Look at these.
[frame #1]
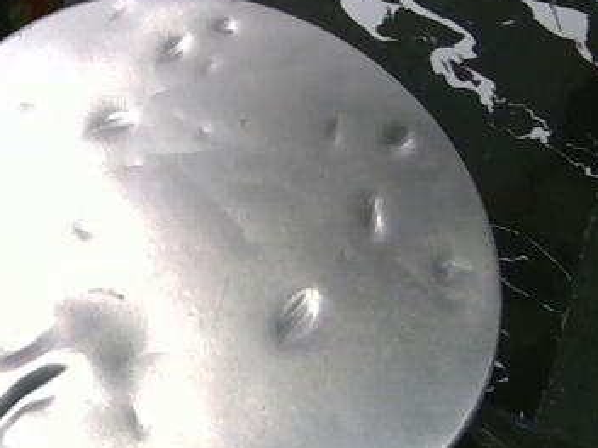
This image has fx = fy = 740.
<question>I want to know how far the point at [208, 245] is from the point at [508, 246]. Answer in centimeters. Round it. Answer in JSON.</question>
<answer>{"result_cm": 12}</answer>
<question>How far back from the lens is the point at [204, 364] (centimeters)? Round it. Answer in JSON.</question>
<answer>{"result_cm": 9}</answer>
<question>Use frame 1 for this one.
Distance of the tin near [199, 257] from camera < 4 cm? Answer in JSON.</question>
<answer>{"result": false}</answer>
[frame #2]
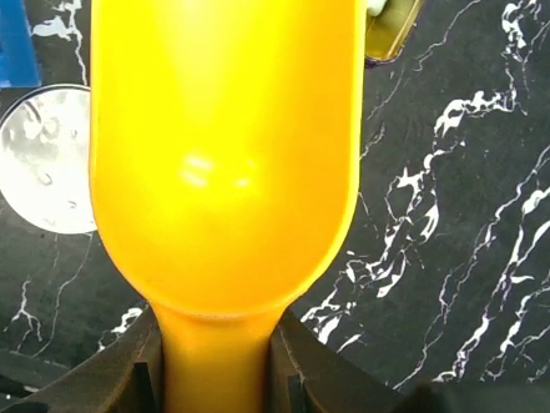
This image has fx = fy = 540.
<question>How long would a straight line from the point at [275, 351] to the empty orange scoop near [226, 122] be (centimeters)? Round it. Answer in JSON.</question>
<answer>{"result_cm": 6}</answer>
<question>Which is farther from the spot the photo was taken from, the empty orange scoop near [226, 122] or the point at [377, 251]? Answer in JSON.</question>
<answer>{"result": "point at [377, 251]"}</answer>
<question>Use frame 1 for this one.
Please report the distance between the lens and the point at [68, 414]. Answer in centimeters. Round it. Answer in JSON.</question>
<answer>{"result_cm": 8}</answer>
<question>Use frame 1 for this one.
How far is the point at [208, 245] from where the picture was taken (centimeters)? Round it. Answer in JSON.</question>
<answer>{"result_cm": 9}</answer>
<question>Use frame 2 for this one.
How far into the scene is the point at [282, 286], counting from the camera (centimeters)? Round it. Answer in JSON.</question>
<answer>{"result_cm": 11}</answer>
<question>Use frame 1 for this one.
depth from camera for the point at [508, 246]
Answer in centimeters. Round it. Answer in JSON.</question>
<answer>{"result_cm": 20}</answer>
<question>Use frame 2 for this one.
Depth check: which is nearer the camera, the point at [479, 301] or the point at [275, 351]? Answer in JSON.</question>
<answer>{"result": "point at [275, 351]"}</answer>
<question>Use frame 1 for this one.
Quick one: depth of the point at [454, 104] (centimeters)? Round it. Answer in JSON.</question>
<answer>{"result_cm": 21}</answer>
